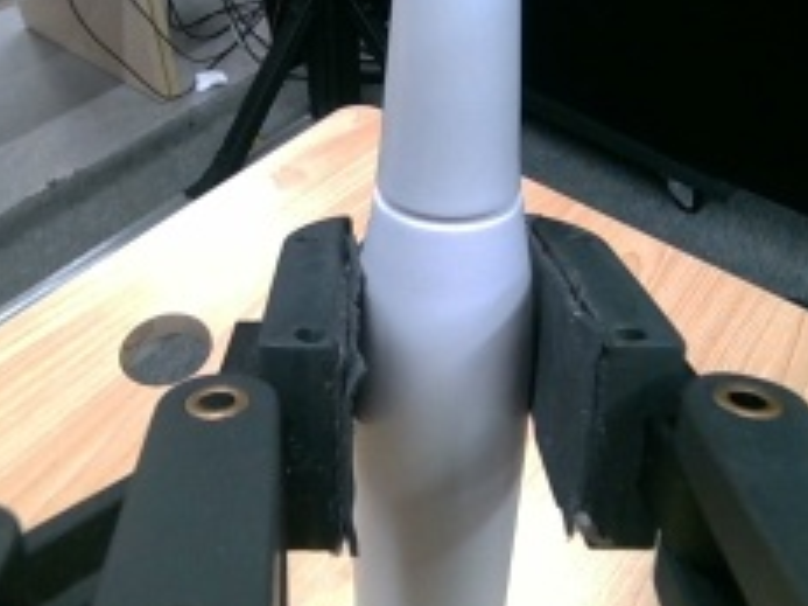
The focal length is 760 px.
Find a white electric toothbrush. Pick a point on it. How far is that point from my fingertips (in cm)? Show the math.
Where the fingertips would meet: at (425, 288), depth ≈ 11.4 cm
White electric toothbrush: at (445, 257), depth ≈ 8.8 cm
Forward = object depth - fingertip depth = 8.8 - 11.4 = -2.6 cm
Right of the fingertips ≈ 0.0 cm
Down from the fingertips ≈ -0.5 cm
Total distance = sqrt(forward^2 + right^2 + down^2) = sqrt((-2.6)^2 + 0.0^2 + (-0.5)^2) = 2.6 cm
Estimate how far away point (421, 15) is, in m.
0.082
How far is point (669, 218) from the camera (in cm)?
148.0
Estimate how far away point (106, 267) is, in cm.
45.6
